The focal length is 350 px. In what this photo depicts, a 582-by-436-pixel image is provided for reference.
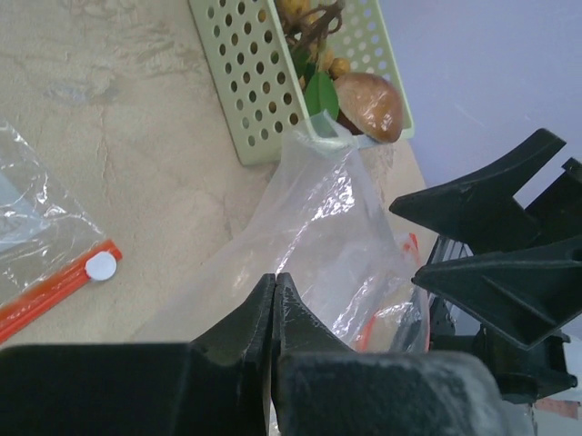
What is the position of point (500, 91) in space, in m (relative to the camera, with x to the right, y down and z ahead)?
(0.316, -0.200, 0.539)

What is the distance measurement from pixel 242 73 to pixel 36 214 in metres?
0.166

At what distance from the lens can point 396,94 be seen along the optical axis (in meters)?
0.306

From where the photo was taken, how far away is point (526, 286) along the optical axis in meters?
0.198

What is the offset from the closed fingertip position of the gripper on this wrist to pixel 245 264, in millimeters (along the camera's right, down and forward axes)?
(-31, 10, 131)

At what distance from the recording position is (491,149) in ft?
1.912

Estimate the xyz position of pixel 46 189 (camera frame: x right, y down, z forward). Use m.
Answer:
(-0.132, -0.017, 0.185)

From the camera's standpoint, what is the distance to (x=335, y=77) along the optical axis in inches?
12.85

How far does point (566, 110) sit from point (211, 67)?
51.6cm

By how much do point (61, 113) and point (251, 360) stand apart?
201mm

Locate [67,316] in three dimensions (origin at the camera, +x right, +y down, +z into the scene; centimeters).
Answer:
(-11.8, 5.0, 18.2)

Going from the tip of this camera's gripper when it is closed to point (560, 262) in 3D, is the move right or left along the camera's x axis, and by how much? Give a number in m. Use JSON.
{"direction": "right", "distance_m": 0.145}

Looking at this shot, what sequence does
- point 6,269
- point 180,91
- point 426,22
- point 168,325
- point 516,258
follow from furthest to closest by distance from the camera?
point 426,22
point 180,91
point 168,325
point 516,258
point 6,269

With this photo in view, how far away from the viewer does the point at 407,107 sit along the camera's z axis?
1.291 feet

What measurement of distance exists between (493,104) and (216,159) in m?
0.482

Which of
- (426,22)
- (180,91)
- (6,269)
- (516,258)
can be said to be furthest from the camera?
(426,22)

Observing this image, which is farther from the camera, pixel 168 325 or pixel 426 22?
pixel 426 22

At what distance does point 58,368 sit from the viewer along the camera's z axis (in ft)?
0.104

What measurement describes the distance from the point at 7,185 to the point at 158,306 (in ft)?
0.336

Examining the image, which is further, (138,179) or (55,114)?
(138,179)

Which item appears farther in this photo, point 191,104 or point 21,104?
point 191,104

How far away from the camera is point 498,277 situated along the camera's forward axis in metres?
0.196

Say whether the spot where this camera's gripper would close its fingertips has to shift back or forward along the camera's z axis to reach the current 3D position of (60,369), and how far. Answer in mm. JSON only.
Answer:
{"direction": "back", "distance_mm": 117}

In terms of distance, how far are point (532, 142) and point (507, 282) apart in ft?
0.385

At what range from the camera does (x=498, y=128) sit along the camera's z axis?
564mm

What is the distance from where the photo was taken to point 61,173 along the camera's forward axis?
19.3 cm

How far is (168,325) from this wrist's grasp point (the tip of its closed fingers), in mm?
111
